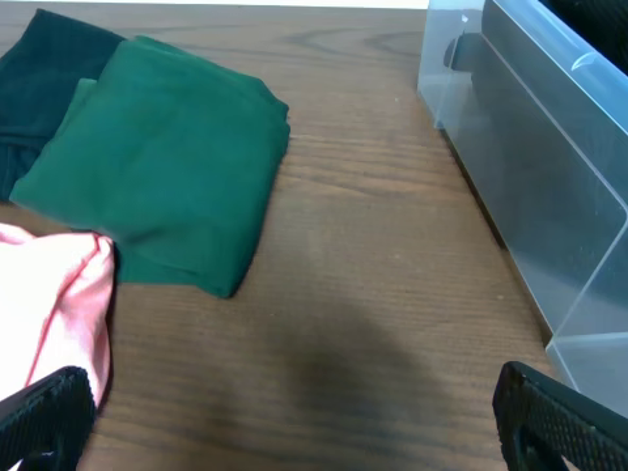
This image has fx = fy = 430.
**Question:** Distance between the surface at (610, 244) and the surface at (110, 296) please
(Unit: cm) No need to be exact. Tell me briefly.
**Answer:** The estimated distance from the surface at (110, 296) to the surface at (610, 244) is 24cm.

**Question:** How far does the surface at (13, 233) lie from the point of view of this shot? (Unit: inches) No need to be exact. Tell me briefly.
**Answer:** The distance between the lens and the surface at (13, 233) is 9in.

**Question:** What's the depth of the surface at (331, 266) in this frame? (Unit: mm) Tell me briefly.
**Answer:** Seen from the camera, the surface at (331, 266) lies at a depth of 272mm.

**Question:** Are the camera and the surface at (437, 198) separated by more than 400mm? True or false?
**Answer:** False.

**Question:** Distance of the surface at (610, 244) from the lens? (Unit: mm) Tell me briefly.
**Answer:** The depth of the surface at (610, 244) is 171mm.

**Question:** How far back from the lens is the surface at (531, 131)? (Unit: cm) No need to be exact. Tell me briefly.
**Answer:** The surface at (531, 131) has a depth from the camera of 21cm.

